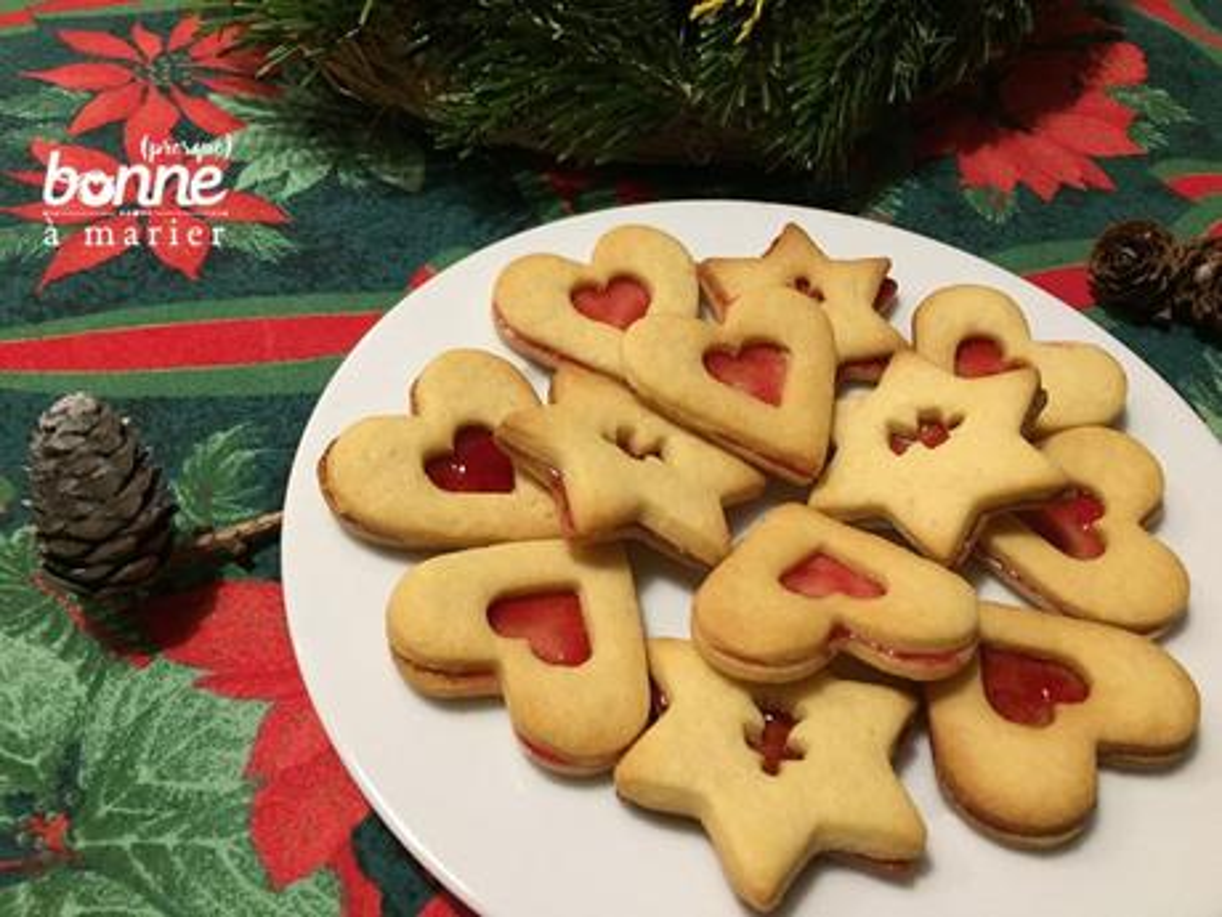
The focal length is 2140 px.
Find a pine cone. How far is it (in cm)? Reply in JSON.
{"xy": [96, 498], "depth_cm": 49.9}
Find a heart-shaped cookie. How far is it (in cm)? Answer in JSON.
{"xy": [830, 604], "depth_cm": 46.1}
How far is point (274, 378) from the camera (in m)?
0.595
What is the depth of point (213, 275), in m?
0.623
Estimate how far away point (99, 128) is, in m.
0.668
